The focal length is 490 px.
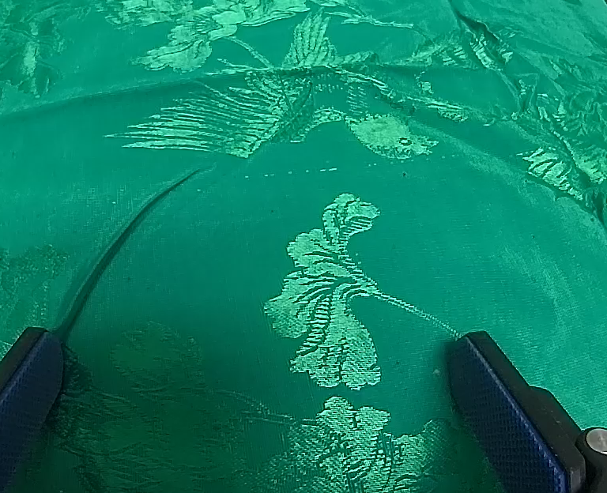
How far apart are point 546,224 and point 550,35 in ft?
0.398

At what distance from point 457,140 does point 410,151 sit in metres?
0.019

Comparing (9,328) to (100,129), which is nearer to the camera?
(9,328)

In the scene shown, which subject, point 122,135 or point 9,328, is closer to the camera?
point 9,328

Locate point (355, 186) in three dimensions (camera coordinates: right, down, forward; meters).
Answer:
(0.015, -0.018, 0.144)

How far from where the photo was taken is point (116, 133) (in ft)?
0.489

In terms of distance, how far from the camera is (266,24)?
0.186 meters

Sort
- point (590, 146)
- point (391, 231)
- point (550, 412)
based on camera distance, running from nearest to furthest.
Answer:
point (550, 412), point (391, 231), point (590, 146)

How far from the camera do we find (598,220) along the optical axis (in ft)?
0.476

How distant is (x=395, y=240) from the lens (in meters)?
0.136

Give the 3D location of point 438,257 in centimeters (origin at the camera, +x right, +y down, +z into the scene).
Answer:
(3.8, 0.4, 13.4)

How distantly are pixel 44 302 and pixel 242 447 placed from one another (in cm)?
6.4

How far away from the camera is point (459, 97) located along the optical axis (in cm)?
16.9

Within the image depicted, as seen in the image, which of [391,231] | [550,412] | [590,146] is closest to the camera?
[550,412]

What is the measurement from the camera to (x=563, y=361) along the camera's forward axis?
0.392 ft

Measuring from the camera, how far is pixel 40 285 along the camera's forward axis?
119mm

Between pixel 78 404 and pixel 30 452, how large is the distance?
0.018m

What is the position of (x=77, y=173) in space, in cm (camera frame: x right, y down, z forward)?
(-7.0, -2.2, 13.9)

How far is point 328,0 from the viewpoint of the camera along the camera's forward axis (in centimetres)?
19.9

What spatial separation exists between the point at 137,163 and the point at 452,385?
11.1 centimetres

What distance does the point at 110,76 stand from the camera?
164 millimetres
